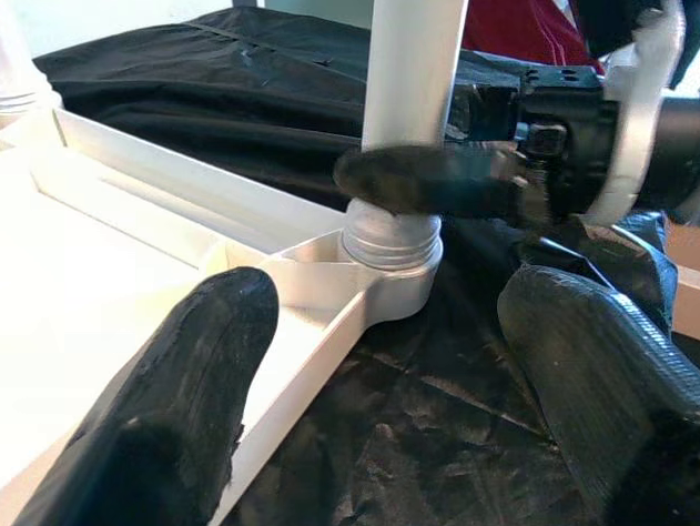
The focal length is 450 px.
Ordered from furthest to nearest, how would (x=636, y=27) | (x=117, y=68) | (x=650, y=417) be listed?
(x=117, y=68) > (x=636, y=27) > (x=650, y=417)

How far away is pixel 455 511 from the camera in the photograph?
0.165m

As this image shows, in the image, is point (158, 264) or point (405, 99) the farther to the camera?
point (158, 264)

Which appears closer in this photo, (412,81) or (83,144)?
(412,81)

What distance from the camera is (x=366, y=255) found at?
0.209 m

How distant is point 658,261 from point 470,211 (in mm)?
148

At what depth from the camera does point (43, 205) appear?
0.282 metres

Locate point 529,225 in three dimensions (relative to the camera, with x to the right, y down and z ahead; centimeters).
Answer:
(7.3, -1.5, 18.2)

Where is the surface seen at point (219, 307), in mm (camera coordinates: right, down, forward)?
(-22, 7, 75)

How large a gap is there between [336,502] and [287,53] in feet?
1.615

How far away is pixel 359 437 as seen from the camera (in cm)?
18.7

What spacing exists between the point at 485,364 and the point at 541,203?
0.083m

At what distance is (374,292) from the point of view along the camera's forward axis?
0.212 meters

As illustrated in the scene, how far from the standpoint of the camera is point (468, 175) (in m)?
0.171

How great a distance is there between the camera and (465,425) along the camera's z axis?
0.192 m

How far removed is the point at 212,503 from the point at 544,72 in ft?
0.646

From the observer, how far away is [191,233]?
0.241m

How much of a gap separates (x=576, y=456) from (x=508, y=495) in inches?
4.48

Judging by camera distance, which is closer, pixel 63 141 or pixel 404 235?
pixel 404 235

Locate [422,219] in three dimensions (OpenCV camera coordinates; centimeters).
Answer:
(3.2, -2.0, 20.1)

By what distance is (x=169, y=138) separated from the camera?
358 mm

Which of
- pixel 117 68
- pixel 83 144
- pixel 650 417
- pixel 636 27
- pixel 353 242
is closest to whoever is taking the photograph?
pixel 650 417

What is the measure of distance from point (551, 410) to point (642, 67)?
13.7 centimetres
